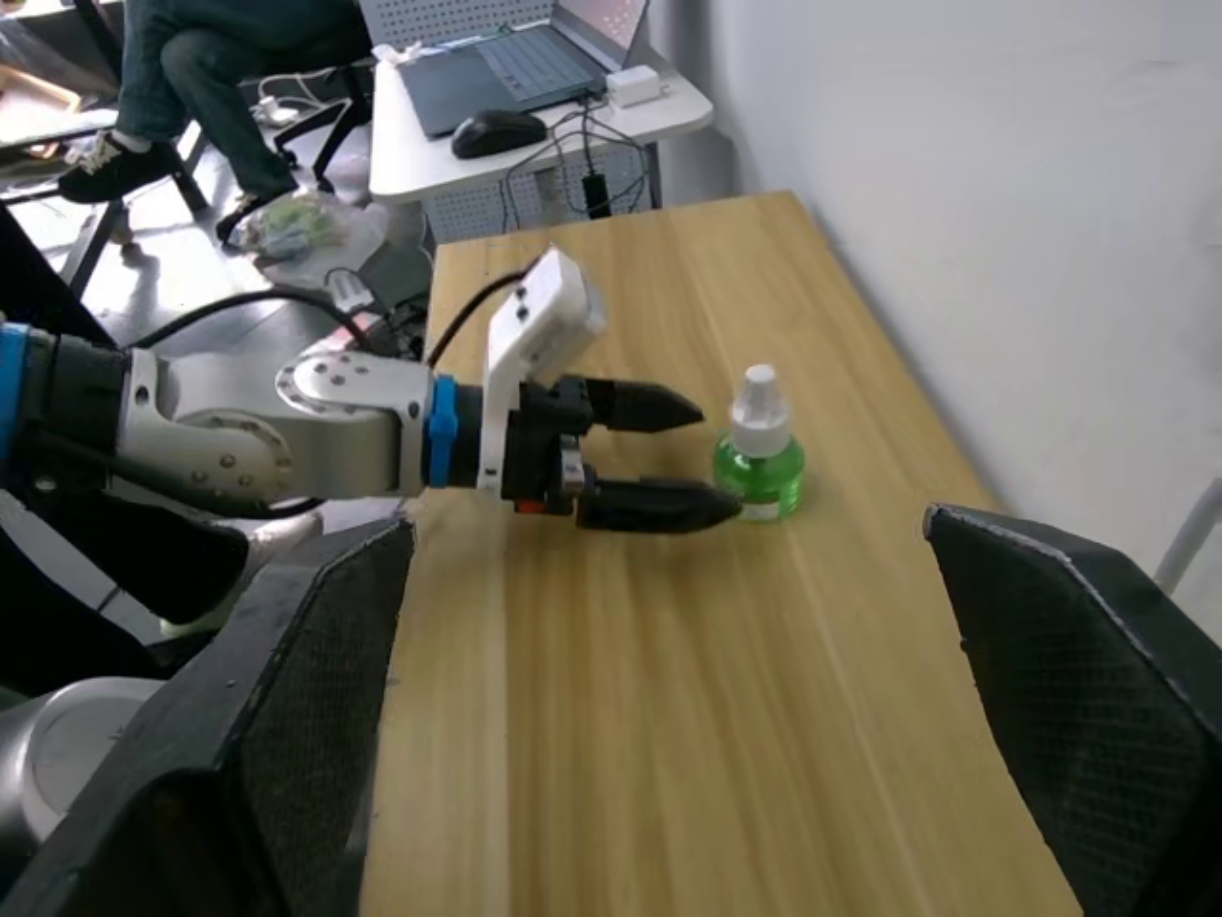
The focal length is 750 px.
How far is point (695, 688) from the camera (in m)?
0.330
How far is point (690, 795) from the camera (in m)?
0.299
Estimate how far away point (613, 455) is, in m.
0.433
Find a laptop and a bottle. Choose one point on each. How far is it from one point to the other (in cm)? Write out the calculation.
Laptop: pixel (526, 65), depth ≈ 92.0 cm
Bottle: pixel (758, 461), depth ≈ 36.9 cm
Gap in the image plane ≈ 52.0 cm
Depth gap = 92.0 - 36.9 = 55.1 cm
Total distance = sqrt(gap in the image plane^2 + depth gap^2) = sqrt(52.0^2 + 55.1^2) = 75.8 cm
